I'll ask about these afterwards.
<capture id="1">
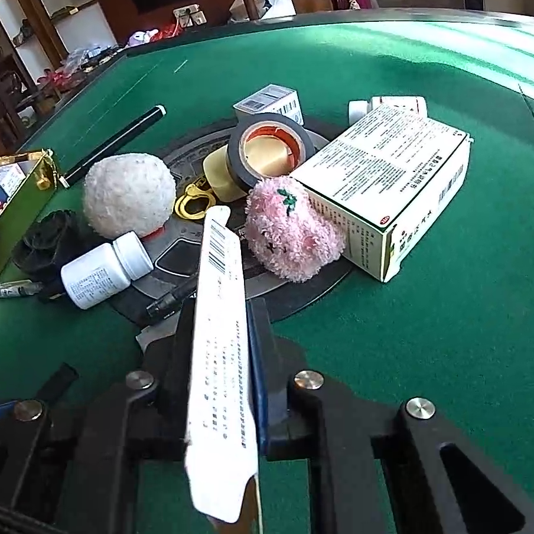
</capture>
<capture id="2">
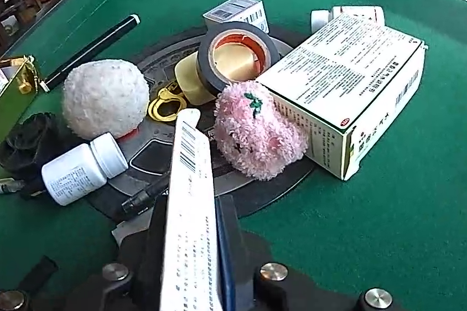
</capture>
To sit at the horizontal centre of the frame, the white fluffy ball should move right.
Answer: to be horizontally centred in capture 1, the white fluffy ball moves right.
